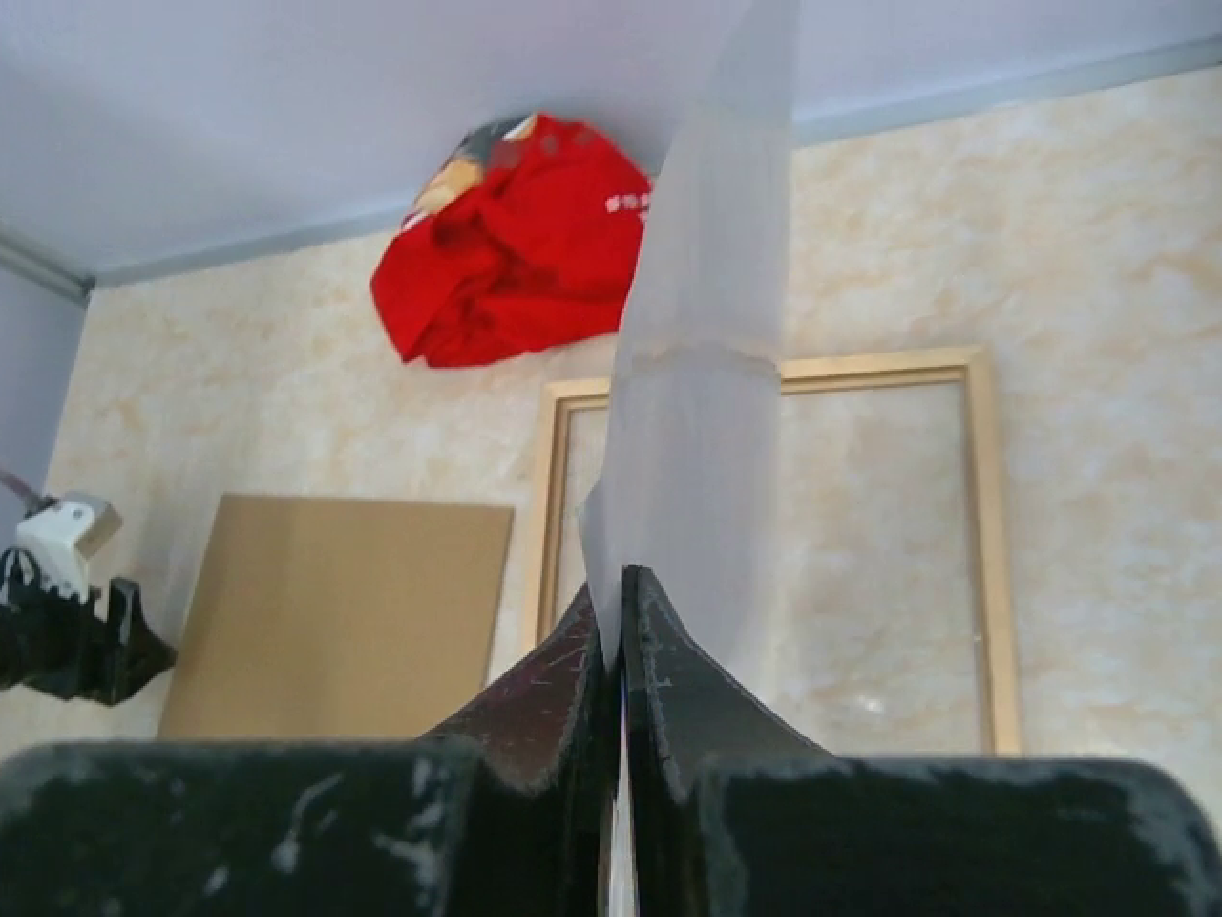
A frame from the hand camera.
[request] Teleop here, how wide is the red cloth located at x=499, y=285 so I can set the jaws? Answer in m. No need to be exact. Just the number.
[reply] 0.16
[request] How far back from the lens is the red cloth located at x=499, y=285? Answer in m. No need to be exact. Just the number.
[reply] 0.68
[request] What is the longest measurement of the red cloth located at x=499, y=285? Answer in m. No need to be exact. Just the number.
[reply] 0.24
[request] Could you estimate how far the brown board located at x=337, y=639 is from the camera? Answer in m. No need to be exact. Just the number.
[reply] 0.68
